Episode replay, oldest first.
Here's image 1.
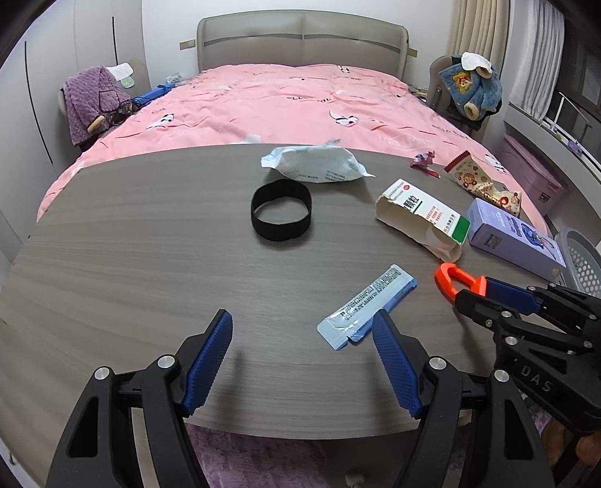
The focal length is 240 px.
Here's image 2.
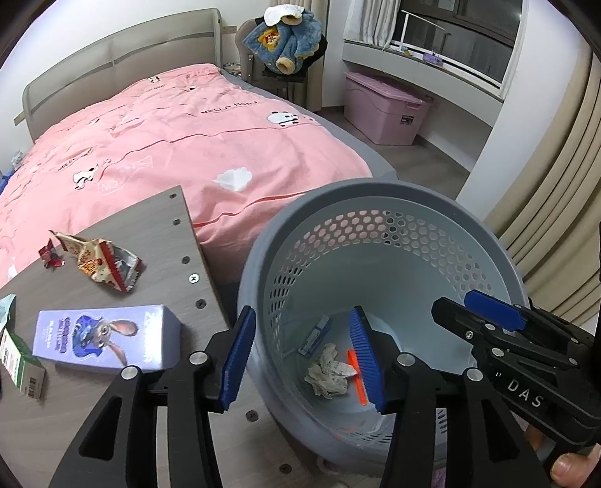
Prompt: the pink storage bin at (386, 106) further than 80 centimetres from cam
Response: Yes

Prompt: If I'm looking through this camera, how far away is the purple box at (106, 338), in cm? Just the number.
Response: 10.8

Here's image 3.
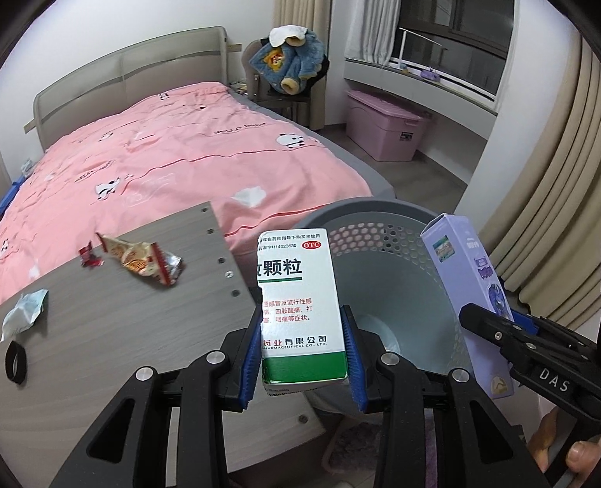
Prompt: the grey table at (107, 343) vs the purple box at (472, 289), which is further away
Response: grey table

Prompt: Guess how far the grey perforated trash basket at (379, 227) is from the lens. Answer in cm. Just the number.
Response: 31.9

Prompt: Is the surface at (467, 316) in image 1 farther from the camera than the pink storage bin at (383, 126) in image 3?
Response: No

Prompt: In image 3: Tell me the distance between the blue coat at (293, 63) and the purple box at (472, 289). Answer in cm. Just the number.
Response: 147.7

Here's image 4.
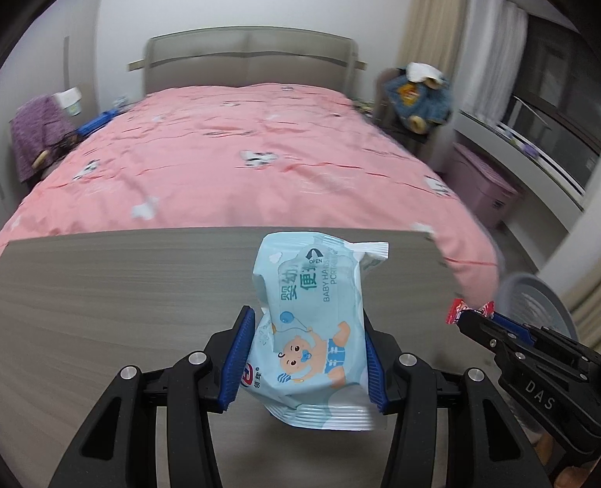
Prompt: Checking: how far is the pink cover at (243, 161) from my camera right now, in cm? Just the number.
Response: 53.5

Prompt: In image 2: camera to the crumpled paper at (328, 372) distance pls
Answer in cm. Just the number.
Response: 31.3

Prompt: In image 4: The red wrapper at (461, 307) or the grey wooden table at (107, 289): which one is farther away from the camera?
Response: grey wooden table

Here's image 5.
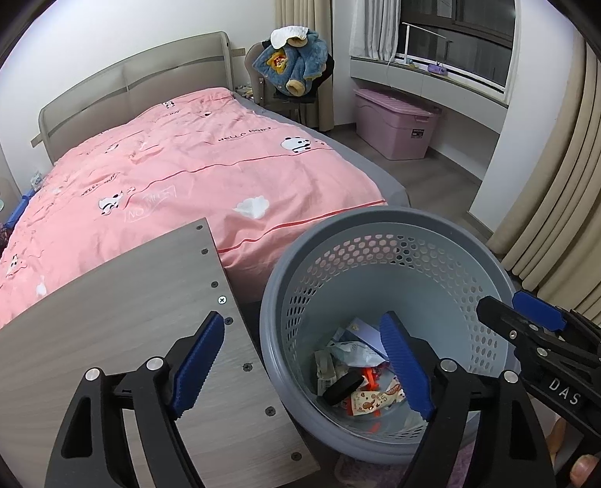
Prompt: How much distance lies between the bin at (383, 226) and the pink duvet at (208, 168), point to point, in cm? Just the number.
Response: 41.3

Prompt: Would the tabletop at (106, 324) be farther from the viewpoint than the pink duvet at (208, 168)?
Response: No

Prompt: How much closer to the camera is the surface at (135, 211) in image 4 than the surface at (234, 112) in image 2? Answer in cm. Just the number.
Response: 24.0

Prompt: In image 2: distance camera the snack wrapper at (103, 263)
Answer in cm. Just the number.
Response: 14.2

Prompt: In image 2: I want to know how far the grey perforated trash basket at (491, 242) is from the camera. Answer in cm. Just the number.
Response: 19.0

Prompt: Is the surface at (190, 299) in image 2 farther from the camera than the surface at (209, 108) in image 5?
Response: No

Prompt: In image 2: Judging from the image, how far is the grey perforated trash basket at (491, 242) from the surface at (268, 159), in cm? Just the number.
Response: 38.6

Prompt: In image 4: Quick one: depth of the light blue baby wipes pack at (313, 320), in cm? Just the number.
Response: 9.7

